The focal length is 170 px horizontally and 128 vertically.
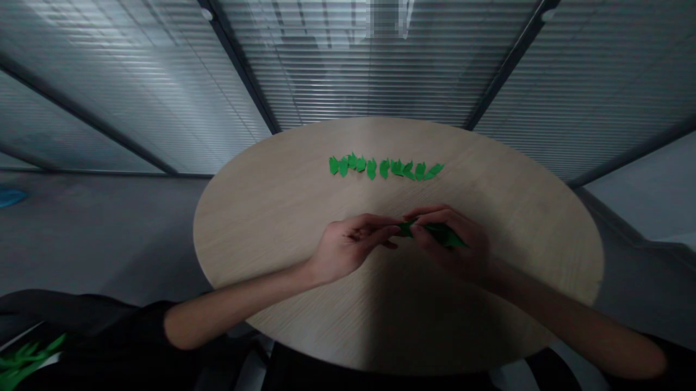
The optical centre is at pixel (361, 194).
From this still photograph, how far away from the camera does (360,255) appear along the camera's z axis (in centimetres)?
19.9

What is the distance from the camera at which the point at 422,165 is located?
409 millimetres

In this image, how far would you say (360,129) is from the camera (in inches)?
24.99

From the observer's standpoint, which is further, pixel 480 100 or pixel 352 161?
pixel 480 100

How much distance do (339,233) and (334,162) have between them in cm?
29.1

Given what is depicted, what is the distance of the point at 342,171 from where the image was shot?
16.98 inches

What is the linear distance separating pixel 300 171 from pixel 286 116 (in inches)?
31.09

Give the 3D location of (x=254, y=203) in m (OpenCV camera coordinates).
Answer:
(-0.223, 0.024, 0.353)

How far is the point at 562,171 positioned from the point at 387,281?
5.999 ft

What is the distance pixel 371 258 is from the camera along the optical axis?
0.271 meters

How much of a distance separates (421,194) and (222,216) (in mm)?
410

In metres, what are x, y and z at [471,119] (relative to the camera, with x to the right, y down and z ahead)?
(0.591, -0.542, 0.917)

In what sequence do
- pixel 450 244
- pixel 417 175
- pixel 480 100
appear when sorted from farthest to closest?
pixel 480 100 > pixel 417 175 > pixel 450 244

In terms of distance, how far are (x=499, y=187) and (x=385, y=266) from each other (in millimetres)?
367

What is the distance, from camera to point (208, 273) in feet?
0.841

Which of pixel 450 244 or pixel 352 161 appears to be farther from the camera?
pixel 352 161

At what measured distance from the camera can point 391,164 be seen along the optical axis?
43.9 centimetres

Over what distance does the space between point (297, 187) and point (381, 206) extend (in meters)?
0.201

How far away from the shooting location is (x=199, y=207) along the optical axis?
348mm

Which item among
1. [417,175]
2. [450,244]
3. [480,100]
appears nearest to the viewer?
[450,244]

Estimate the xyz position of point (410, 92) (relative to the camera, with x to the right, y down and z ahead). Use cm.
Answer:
(22.9, -65.1, 80.7)

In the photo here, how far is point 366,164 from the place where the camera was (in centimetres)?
44.0

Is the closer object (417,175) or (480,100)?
(417,175)
